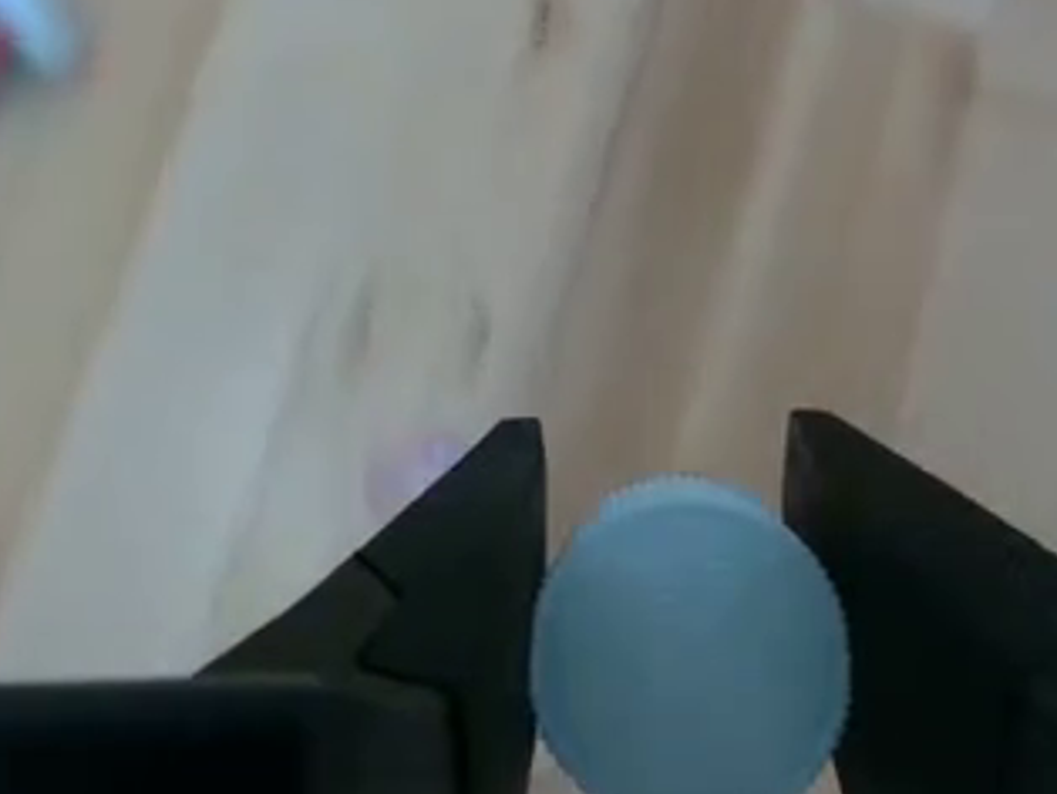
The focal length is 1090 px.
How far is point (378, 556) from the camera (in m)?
0.075
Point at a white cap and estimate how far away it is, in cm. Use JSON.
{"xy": [691, 661], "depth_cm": 7.7}
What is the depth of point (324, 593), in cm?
7.0
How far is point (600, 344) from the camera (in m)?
0.245
